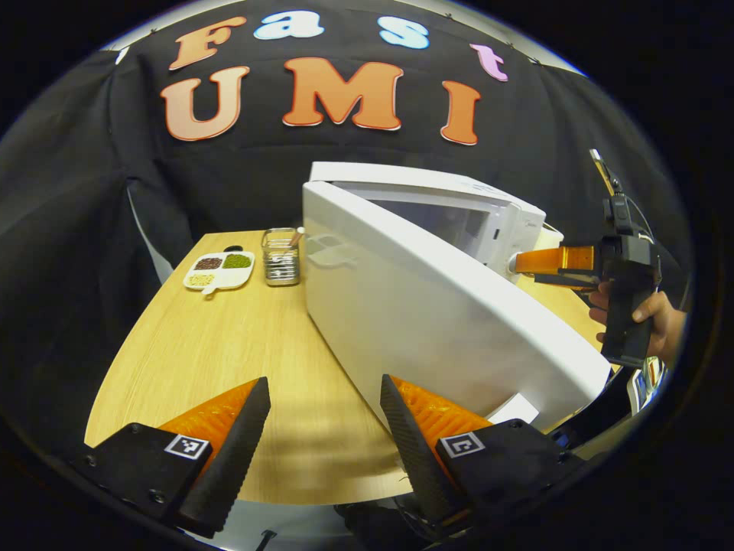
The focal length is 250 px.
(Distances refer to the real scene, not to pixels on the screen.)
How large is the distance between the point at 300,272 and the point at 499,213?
1.346ft

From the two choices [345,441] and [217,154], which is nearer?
[345,441]

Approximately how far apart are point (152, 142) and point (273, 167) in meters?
0.497

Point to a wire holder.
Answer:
(280, 256)

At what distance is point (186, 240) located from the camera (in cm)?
78.3

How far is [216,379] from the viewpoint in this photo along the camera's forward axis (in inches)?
10.21

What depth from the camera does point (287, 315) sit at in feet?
1.326

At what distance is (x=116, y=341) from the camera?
48.0 cm

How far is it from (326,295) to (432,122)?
0.711 m

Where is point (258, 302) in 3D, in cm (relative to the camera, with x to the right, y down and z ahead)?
(-20.2, 5.8, 42.0)

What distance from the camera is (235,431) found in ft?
0.238

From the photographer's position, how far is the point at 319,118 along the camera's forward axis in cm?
56.0

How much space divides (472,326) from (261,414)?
12.6 cm

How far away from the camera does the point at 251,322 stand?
0.372 metres

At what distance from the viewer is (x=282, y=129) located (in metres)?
0.564

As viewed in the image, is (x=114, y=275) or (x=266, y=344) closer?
(x=266, y=344)

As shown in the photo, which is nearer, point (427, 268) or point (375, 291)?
point (427, 268)

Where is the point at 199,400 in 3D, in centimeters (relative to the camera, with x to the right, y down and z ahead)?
(-20.7, 18.8, 22.3)
